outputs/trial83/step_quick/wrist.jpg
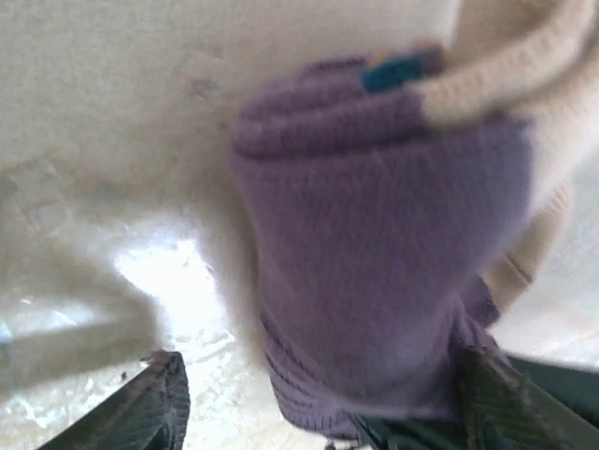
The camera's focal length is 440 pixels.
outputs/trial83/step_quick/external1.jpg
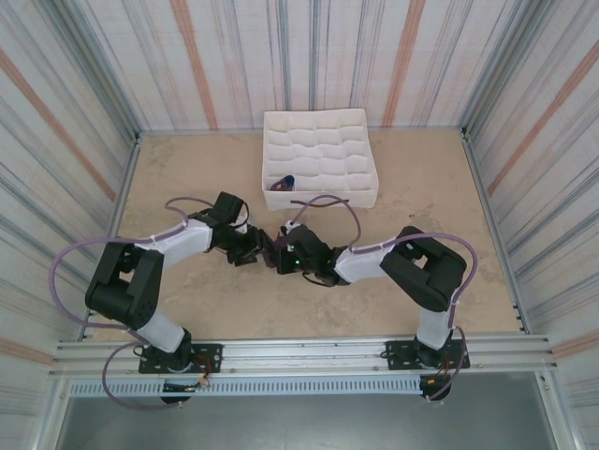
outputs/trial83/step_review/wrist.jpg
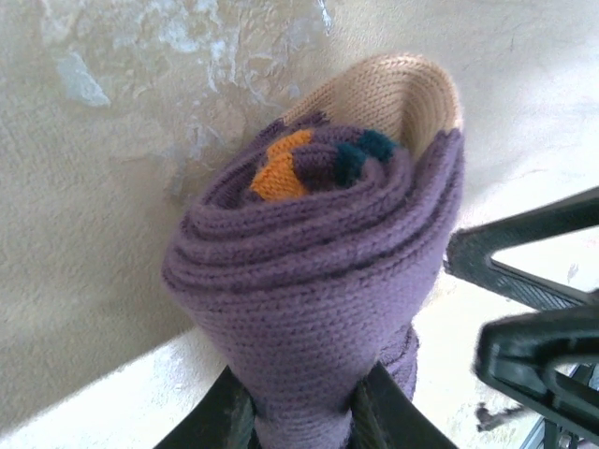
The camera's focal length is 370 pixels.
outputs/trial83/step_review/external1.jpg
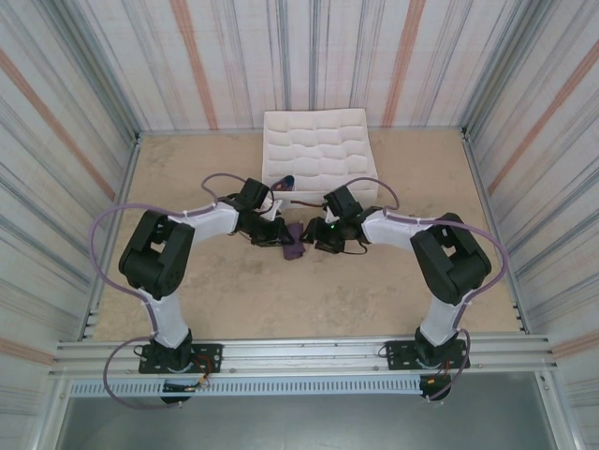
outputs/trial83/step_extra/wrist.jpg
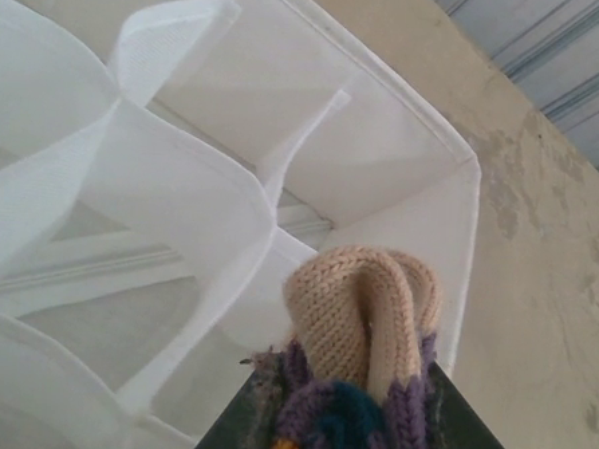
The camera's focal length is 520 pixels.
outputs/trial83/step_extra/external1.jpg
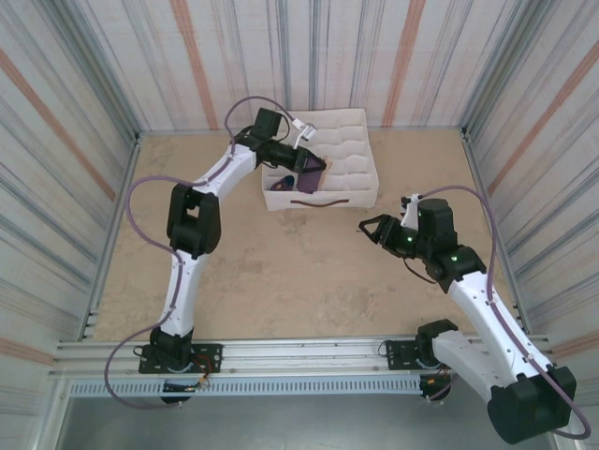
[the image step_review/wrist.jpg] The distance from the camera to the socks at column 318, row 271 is 2.2 inches.
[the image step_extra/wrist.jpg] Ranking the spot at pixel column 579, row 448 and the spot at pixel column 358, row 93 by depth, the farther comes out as the spot at pixel column 579, row 448.
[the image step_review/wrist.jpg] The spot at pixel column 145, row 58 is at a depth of 3.3 inches.
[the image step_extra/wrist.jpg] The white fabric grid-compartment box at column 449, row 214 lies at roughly 9.0 inches from the camera.
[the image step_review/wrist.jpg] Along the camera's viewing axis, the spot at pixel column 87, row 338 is 3.4 inches out.
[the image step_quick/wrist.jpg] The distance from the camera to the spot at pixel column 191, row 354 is 4.3 inches.
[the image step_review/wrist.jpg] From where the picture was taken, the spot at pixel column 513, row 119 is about 7.5 inches away.
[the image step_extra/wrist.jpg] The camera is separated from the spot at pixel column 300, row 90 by 9.1 inches.
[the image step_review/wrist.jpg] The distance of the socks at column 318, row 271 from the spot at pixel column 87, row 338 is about 2.6 inches.
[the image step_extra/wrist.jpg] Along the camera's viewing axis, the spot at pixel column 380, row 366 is 2.9 inches out.
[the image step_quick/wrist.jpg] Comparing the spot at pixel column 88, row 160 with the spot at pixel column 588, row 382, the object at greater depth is the spot at pixel column 588, row 382.
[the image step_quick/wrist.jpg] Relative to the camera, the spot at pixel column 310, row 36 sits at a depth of 3.6 inches.
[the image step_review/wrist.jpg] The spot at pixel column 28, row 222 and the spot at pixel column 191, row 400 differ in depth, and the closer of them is the spot at pixel column 28, row 222.
